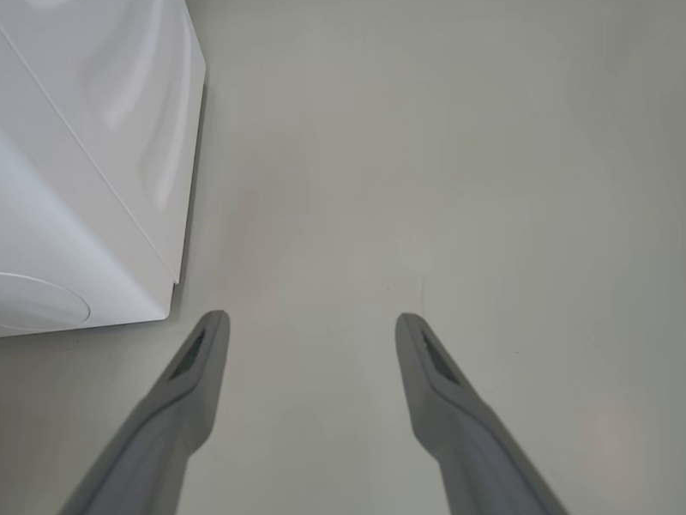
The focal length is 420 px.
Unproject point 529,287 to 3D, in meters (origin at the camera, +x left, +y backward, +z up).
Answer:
(-0.155, -0.362, -0.025)

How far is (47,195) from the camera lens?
218mm

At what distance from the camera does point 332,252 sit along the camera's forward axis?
15.64 inches

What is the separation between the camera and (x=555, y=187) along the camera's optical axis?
0.413 m

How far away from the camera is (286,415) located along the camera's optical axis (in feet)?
1.064

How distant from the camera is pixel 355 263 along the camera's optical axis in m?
0.389

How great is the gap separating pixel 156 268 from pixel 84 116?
0.134 m

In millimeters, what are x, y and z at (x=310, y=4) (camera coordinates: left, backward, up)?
(48, -638, 393)

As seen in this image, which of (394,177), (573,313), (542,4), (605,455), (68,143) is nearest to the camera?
(68,143)

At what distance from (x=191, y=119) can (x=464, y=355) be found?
38.2cm

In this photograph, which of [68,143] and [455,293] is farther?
[455,293]

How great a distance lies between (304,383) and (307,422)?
30 millimetres

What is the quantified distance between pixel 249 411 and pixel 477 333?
0.632ft

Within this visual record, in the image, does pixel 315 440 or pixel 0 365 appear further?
pixel 0 365

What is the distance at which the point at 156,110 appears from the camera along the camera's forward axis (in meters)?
0.370

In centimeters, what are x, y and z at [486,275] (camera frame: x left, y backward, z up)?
(-12.4, -37.2, -1.5)

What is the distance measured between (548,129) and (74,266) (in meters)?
0.463

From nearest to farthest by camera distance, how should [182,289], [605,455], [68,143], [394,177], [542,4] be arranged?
1. [68,143]
2. [605,455]
3. [182,289]
4. [394,177]
5. [542,4]

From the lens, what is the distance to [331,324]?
360 mm

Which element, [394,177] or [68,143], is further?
[394,177]

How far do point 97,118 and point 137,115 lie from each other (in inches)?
2.68

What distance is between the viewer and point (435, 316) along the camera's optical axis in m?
0.356

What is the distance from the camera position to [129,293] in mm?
316
